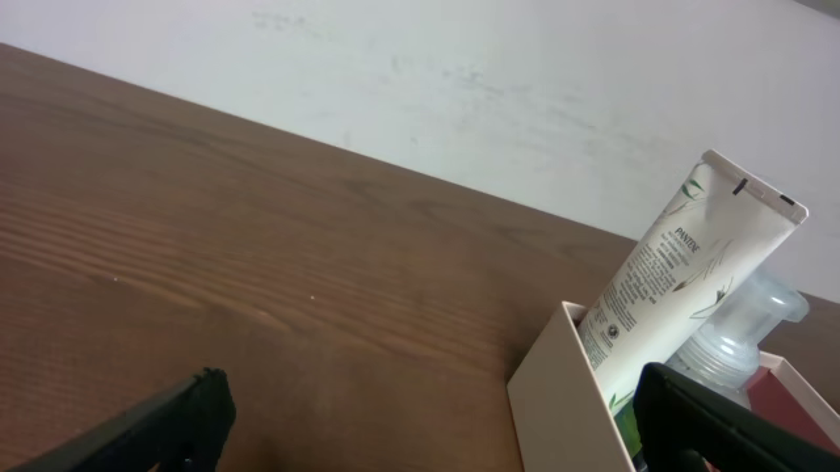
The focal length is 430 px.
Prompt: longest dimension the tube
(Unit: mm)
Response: 126 mm.

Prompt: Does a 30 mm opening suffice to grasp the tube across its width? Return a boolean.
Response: False

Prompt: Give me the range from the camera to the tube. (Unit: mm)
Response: 204 mm.

